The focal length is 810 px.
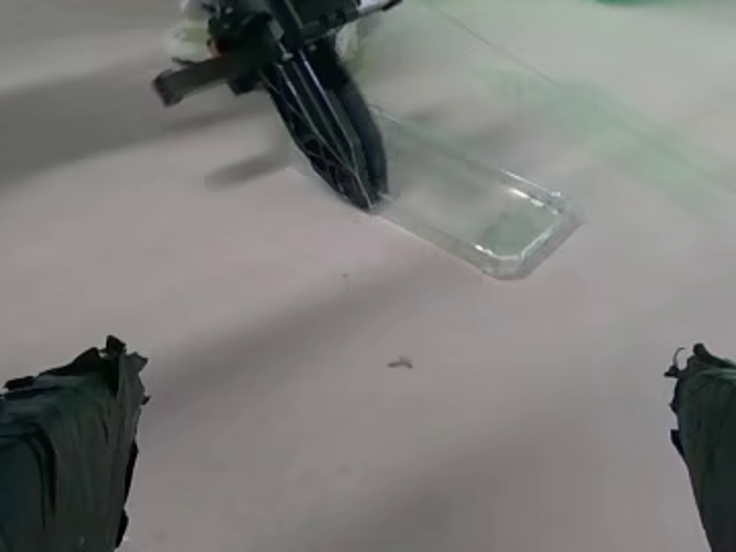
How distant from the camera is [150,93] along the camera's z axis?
0.385 metres

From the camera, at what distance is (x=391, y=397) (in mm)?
265

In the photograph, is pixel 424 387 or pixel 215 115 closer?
pixel 424 387

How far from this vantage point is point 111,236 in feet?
1.014

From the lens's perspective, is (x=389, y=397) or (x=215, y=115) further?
(x=215, y=115)

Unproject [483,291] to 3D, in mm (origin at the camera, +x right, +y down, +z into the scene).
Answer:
(43, 6, 307)

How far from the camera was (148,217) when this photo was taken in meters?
0.318

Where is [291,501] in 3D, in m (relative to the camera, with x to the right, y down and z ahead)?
(-0.022, 0.066, 0.231)

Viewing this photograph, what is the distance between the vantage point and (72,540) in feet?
0.244

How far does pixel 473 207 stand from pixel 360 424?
12.6 cm

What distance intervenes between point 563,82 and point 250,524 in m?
0.307

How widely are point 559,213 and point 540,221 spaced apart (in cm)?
1.1

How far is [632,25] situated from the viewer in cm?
50.3

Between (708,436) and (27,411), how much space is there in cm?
7.4

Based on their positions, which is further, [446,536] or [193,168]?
[193,168]

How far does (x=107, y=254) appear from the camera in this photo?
301mm

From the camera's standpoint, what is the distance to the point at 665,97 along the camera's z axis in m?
0.437
